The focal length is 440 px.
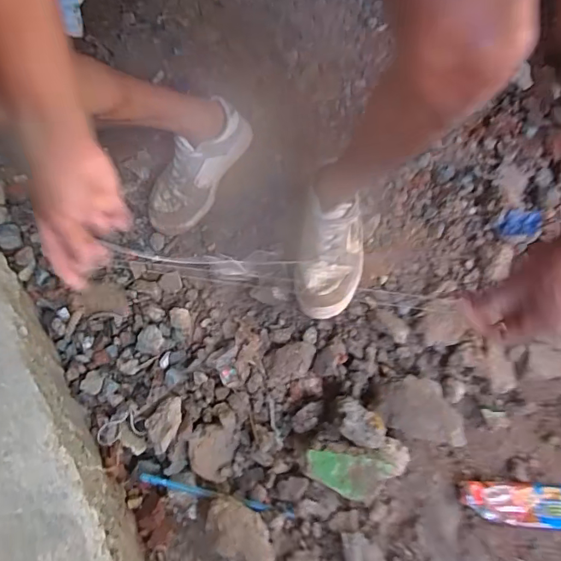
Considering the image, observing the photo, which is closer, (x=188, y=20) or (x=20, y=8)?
(x=20, y=8)

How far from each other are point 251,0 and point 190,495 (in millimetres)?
1052

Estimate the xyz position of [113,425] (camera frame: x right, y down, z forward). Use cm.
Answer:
(-23.9, 20.7, 66.7)

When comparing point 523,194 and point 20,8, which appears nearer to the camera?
point 20,8

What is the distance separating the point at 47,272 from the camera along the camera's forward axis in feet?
2.41

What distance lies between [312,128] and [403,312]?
41.2cm

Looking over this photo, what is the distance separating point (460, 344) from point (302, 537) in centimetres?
36.1

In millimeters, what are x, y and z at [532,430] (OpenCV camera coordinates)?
(385, 228, 655)

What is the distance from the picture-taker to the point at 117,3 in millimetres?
1014

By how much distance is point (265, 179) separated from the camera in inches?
32.44

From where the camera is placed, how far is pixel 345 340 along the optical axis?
2.269 feet

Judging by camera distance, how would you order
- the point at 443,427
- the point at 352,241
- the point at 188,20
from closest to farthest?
the point at 443,427, the point at 352,241, the point at 188,20

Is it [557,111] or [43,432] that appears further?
[557,111]

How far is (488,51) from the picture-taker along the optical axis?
0.30 m

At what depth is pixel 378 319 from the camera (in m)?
0.69

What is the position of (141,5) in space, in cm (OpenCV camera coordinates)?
(-33.5, -66.5, 103.8)

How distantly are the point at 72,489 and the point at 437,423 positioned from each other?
46.4 cm

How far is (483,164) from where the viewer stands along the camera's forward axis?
31.70 inches

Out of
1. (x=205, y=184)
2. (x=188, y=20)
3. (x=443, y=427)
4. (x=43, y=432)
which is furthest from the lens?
(x=188, y=20)

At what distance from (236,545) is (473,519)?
0.32 m

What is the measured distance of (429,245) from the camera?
735 mm

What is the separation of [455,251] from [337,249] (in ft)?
0.69

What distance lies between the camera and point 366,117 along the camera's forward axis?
847 mm
